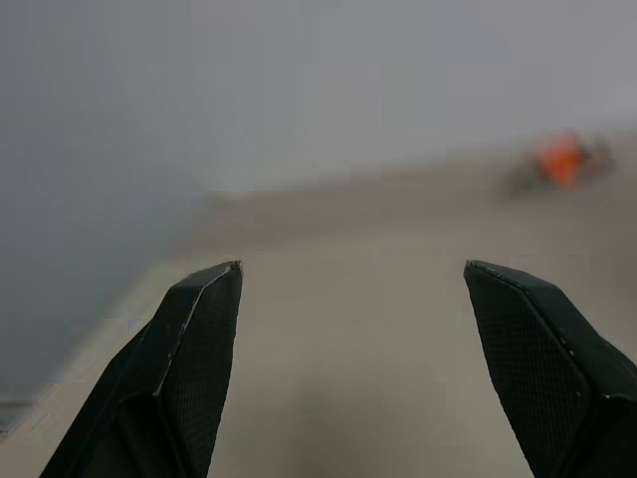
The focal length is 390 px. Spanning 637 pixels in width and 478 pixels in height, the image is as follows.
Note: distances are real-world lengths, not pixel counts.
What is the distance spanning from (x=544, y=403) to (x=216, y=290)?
0.065m

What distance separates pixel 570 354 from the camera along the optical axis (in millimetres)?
61

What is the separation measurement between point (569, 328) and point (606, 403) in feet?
0.043

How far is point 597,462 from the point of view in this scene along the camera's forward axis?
0.059 m

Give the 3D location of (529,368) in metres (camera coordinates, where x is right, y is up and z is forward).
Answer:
(0.039, -0.024, 0.072)

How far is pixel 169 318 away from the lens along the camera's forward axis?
2.69 inches

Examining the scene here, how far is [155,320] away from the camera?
69 millimetres

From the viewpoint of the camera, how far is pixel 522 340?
0.074 m

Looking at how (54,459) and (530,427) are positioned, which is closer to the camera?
(54,459)

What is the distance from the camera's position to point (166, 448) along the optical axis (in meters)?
0.061

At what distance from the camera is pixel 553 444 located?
6.5 centimetres

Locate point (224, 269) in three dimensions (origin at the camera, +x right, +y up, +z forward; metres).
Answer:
(-0.022, -0.007, 0.091)

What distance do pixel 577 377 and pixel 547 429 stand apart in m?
0.014

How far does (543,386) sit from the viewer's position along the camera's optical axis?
0.221 ft

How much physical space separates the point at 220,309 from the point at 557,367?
64 millimetres

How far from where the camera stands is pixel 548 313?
69 millimetres

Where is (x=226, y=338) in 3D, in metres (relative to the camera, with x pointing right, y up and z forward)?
(-0.021, -0.022, 0.088)

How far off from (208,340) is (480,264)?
6.3 cm
